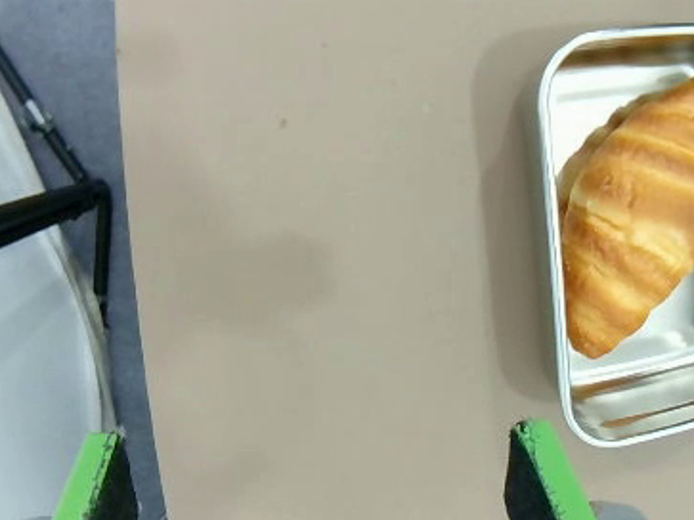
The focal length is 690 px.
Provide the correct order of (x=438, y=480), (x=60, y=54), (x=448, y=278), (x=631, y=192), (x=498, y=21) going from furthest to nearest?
1. (x=60, y=54)
2. (x=438, y=480)
3. (x=448, y=278)
4. (x=498, y=21)
5. (x=631, y=192)

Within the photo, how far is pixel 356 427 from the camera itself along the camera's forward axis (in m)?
0.36

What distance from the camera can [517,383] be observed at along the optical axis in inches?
14.05

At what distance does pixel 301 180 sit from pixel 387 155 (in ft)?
0.14

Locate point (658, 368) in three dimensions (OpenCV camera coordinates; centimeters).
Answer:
(17.3, 6.0, 35.6)

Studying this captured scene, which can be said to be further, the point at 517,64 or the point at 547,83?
the point at 517,64

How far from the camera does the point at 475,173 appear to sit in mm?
332

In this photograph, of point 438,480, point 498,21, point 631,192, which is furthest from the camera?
point 438,480

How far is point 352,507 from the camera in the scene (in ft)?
1.21

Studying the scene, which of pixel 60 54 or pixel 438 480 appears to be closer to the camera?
pixel 438 480

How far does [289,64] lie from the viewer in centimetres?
31.7

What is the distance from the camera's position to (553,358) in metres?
0.35

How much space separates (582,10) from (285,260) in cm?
19.3

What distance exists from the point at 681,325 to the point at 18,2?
44.13 inches

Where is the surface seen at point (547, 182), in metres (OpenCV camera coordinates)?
(0.093, -0.036, 0.312)

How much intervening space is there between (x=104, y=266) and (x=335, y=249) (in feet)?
2.75

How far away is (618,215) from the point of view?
294mm

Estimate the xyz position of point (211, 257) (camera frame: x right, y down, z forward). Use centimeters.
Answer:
(-6.6, -0.1, 33.5)

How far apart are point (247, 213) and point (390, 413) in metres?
0.13

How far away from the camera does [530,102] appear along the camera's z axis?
32.5 centimetres

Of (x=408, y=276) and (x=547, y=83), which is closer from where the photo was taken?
(x=547, y=83)

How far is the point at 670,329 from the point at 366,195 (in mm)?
184

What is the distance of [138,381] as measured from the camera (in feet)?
3.72
